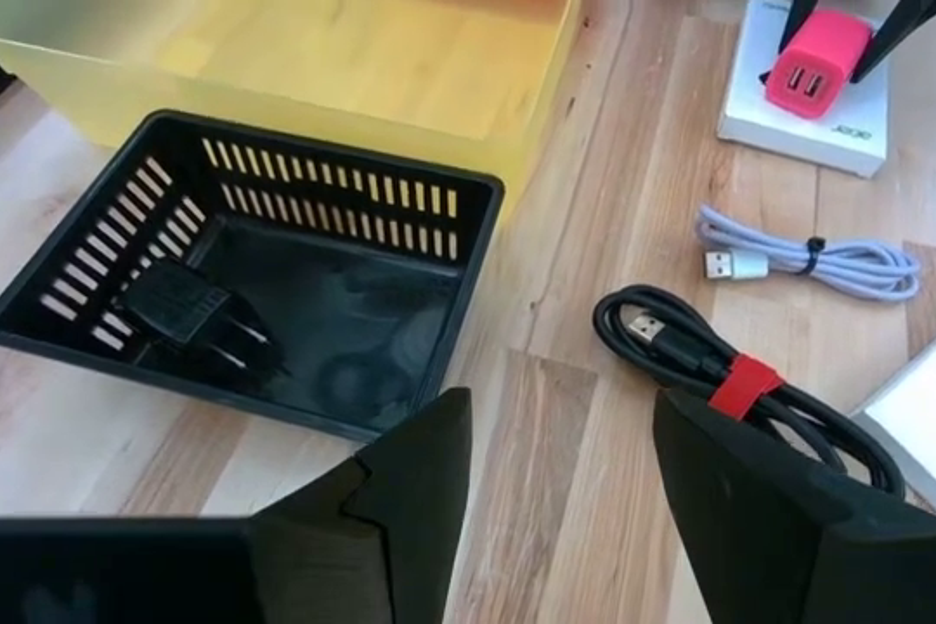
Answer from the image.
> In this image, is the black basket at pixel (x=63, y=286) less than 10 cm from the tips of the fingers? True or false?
false
